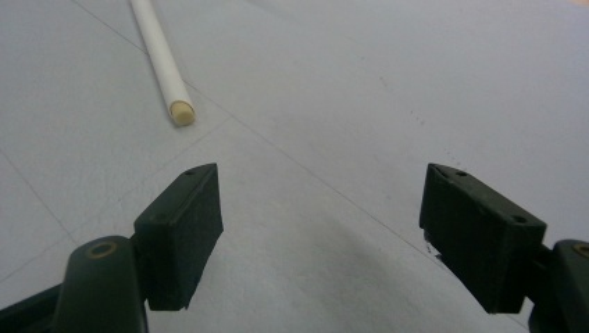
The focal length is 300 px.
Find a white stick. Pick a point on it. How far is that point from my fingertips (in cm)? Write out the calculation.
Where the fingertips would meet: at (317, 183), depth ≈ 11.2 cm
White stick: at (166, 77), depth ≈ 16.7 cm
Forward = object depth − fingertip depth = 16.7 − 11.2 = 5.5 cm
Right of the fingertips ≈ -8.0 cm
Down from the fingertips ≈ -5.6 cm
Distance = √(forward² + right² + down²) = √(5.5² + (-8.0)² + (-5.6)²) = 11.2 cm
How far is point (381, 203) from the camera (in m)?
0.143
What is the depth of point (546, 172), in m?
0.160
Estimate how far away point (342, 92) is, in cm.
18.4
